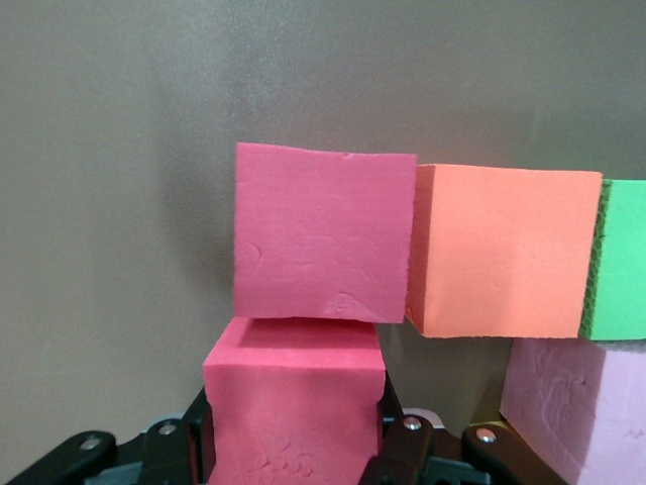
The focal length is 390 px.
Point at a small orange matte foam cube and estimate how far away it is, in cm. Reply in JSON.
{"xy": [501, 247], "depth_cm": 13.0}
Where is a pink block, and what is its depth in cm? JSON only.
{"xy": [324, 217], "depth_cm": 12.9}
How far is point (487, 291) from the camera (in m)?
0.132
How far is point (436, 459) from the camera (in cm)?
10.3
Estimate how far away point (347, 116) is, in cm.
18.2
